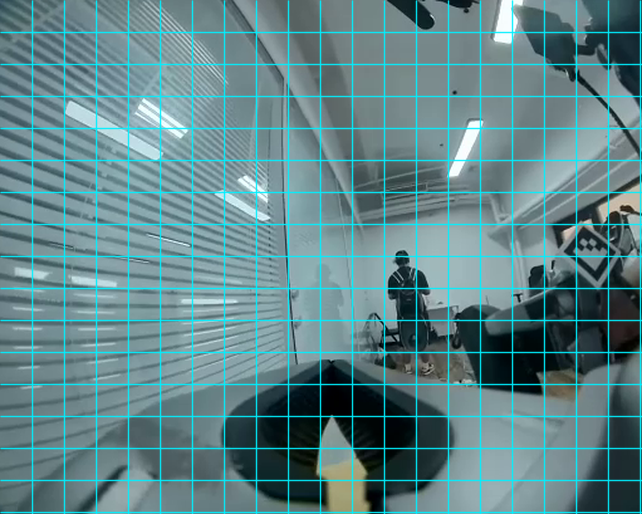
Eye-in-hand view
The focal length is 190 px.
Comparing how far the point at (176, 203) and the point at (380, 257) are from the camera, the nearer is the point at (176, 203).
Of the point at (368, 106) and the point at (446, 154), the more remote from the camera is the point at (446, 154).
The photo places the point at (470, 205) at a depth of 3.23 m.
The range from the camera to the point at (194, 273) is 0.33 m.
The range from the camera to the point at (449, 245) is 3.24 m.
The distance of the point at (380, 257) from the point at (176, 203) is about 3.55 m.
